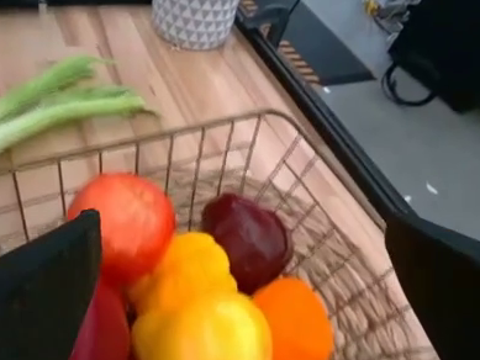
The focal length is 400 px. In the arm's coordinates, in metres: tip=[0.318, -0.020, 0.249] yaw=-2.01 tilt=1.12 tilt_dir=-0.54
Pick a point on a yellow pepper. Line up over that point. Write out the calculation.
Yellow pepper: at (205, 334)
Spot straight below the gripper: below the picture
Error right in the picture ≈ 0.014 m
Error up in the picture ≈ 0.017 m
Picture right, in the arm's axes = (cos(yaw), sin(yaw)) = (cos(-2.01), sin(-2.01)) = (-0.425, -0.905)
Picture up, in the arm's axes = (-sin(yaw), cos(yaw)) = (0.905, -0.425)
Move = error right × picture right + error up × picture up = 0.014 × (-0.425, -0.905) + 0.017 × (0.905, -0.425) = (0.009, -0.020) m
Goal = tip + move = (0.318, -0.020) + (0.009, -0.020) = (0.327, -0.040) m
Distance to move = √(0.009² + (-0.020)²) = 0.022 m
Lined up before moving (within 0.02 m)? 0.022 ≥ 0.02, so no
